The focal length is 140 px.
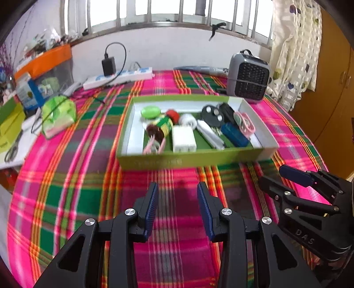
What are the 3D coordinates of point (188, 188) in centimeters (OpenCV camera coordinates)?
(1.4, 4.7, 16.5)

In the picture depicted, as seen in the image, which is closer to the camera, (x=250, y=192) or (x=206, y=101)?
(x=250, y=192)

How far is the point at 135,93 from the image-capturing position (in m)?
0.318

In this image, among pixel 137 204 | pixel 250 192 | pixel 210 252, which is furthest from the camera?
pixel 250 192

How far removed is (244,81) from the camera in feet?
0.885

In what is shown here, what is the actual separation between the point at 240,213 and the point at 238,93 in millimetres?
281

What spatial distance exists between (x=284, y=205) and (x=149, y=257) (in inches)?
5.51

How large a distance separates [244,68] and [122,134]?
30.0cm

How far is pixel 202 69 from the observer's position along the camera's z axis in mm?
443

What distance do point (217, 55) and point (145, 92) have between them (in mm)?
494

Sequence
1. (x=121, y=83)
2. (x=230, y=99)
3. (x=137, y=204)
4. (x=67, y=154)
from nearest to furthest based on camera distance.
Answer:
(x=137, y=204) < (x=67, y=154) < (x=230, y=99) < (x=121, y=83)

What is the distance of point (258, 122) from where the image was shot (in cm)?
22.3

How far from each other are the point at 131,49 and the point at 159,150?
0.564 metres

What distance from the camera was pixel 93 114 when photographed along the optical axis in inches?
10.46

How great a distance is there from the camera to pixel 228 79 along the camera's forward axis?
0.958 ft

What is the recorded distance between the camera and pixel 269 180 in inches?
4.64

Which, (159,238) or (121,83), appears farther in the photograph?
(121,83)

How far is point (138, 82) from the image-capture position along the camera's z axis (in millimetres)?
379

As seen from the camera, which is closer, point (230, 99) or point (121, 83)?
point (230, 99)

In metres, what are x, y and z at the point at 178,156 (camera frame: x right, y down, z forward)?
(0.002, 0.007, 0.161)

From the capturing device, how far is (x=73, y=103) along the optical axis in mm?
275

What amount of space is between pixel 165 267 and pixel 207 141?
0.187m

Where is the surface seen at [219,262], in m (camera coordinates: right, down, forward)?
(0.046, 0.120, 0.104)
